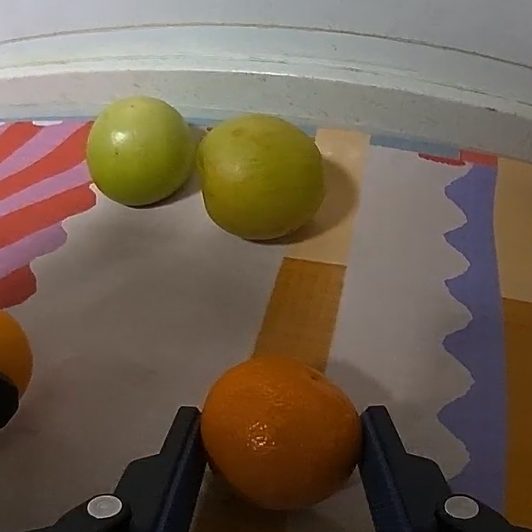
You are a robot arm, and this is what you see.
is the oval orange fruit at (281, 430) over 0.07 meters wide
No
